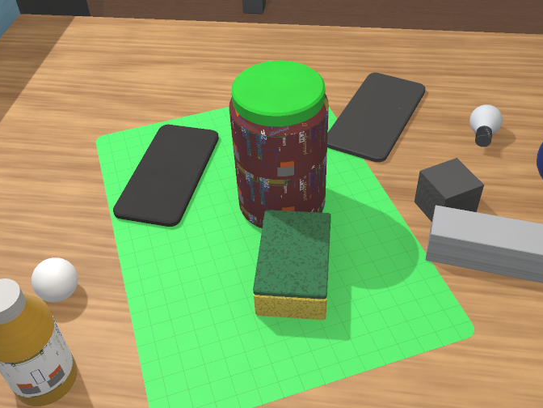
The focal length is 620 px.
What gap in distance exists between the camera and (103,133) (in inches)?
29.01

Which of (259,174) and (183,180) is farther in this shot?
(183,180)

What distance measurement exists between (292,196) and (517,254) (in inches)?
8.04

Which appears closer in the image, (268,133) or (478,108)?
(268,133)

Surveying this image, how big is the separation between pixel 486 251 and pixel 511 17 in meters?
2.143

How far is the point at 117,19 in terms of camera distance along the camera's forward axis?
92.5cm

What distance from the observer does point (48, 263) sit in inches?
21.61

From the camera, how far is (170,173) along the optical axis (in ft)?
2.203

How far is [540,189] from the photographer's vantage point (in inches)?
25.46

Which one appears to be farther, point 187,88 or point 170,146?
point 187,88

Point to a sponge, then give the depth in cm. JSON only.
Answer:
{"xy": [292, 265], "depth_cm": 54.0}

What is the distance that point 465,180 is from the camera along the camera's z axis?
598 millimetres

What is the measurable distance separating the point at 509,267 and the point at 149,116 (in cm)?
44.3

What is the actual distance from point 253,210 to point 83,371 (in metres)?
0.210

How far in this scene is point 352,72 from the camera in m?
0.807

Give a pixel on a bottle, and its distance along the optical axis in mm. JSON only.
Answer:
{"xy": [25, 343], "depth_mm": 443}

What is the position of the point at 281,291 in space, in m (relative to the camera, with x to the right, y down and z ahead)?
(0.008, 0.073, 0.521)

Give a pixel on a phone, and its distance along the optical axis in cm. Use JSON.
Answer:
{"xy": [166, 176], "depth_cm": 66.9}

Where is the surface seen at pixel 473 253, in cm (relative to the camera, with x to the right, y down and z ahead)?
(18.2, 4.5, 56.1)

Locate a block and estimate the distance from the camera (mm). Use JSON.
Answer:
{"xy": [493, 244], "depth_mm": 549}

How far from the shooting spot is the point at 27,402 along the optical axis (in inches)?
19.47
